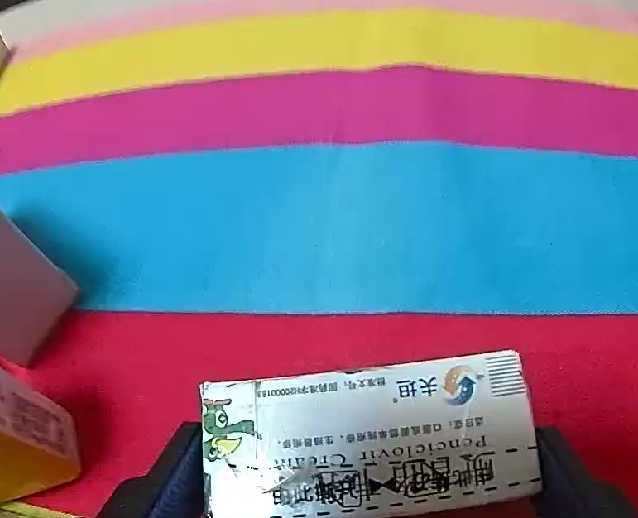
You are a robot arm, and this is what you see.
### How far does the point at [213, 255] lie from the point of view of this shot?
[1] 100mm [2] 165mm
2

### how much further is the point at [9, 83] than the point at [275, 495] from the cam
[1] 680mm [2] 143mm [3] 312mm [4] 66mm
2

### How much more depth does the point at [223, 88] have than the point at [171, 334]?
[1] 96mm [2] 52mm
2

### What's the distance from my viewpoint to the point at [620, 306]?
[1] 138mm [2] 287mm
1

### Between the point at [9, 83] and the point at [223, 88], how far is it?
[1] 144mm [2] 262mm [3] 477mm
1

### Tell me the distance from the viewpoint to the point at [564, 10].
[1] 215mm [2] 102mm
1

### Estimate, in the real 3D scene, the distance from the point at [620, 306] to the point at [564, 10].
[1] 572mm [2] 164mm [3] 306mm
2

